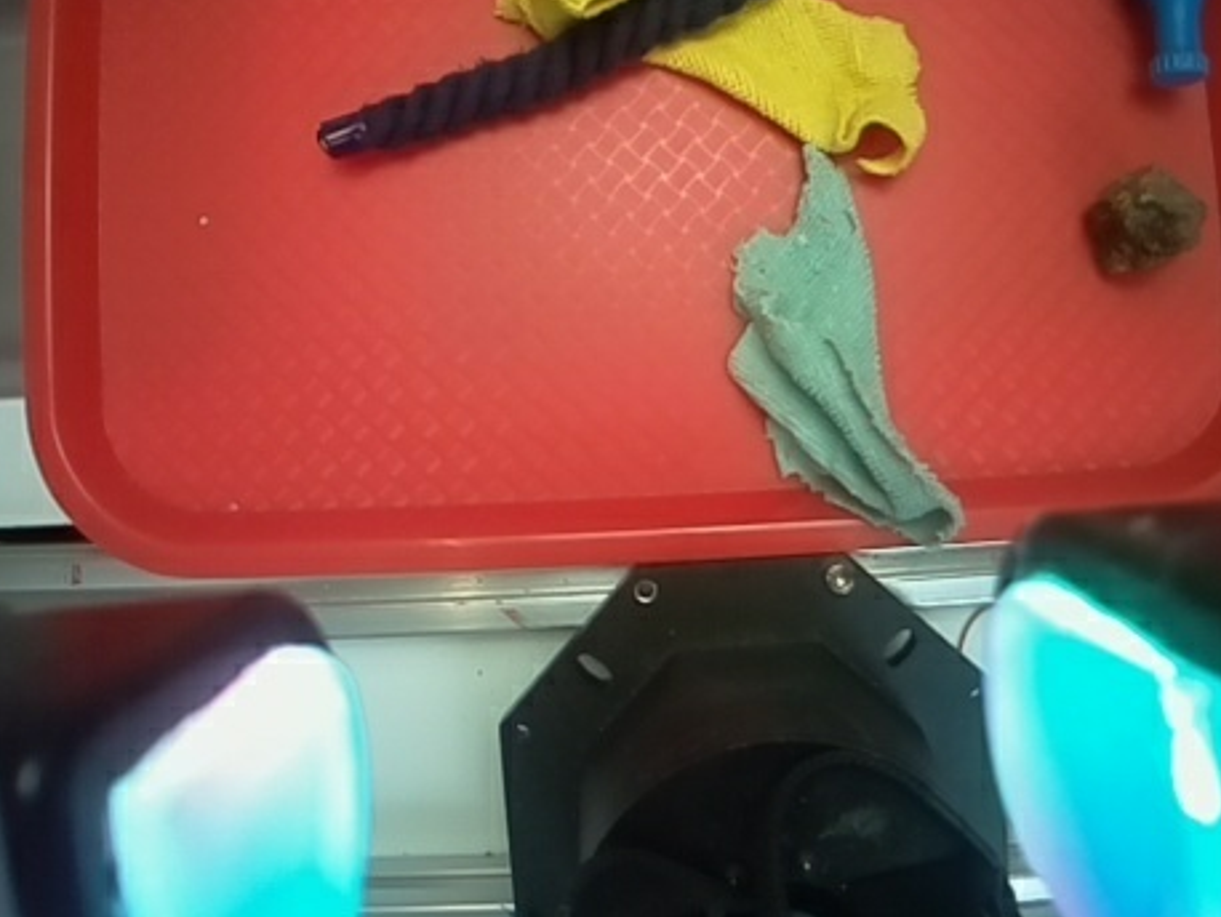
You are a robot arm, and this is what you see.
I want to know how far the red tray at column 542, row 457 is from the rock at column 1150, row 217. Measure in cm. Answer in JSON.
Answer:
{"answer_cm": 20.0}
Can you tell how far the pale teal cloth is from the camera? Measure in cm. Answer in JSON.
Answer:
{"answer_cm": 25.2}
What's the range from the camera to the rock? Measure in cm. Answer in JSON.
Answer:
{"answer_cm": 26.1}
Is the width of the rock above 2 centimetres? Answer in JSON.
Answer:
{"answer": true}
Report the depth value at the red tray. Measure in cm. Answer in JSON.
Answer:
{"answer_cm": 27.7}
